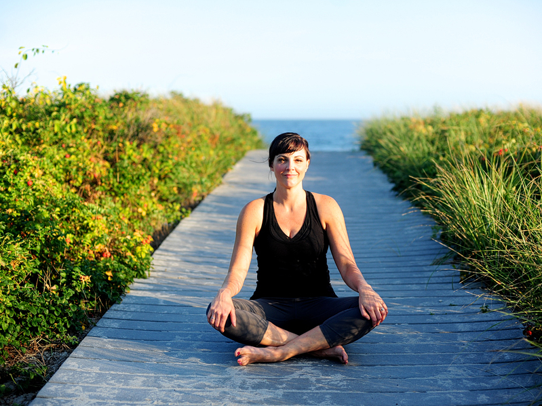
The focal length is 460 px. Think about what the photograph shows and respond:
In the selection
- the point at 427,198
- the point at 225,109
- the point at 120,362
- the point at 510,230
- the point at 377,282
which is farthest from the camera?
the point at 225,109

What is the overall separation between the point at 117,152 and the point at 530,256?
5.07 m

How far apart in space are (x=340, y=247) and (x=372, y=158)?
334 inches

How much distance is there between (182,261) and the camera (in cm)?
481

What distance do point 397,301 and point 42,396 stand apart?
258cm

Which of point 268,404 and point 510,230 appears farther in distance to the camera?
point 510,230

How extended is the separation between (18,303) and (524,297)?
305 centimetres

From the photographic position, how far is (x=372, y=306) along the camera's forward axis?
2528 mm

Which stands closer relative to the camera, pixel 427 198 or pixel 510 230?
pixel 510 230

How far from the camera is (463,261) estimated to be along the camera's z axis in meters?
3.84

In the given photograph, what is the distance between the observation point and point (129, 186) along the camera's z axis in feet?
18.7

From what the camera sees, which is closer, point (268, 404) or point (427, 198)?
point (268, 404)

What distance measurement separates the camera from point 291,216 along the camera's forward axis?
2.93m

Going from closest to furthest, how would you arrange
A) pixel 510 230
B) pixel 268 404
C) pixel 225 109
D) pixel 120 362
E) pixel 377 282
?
pixel 268 404 → pixel 120 362 → pixel 510 230 → pixel 377 282 → pixel 225 109

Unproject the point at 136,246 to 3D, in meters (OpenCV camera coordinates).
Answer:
(-1.26, 0.41, 4.34)

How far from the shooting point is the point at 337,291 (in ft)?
13.2

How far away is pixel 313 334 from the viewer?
2.69 metres

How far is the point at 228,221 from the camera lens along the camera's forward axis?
20.8ft

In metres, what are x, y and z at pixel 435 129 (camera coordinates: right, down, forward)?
(3.24, -1.44, 8.92)

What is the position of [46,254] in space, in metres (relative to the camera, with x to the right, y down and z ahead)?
(-1.84, 0.42, 3.80)

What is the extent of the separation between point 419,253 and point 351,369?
8.05 feet

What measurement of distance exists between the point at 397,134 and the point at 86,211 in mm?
6919

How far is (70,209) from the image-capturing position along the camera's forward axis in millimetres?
4108
